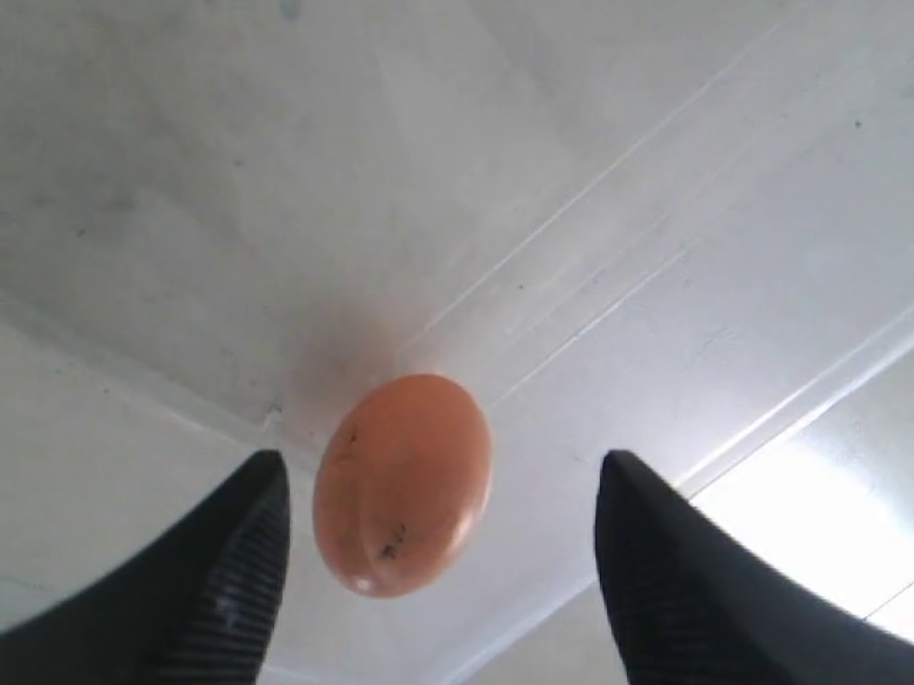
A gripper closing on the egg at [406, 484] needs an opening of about 4.0 centimetres.
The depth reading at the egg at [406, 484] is 16.0 centimetres.
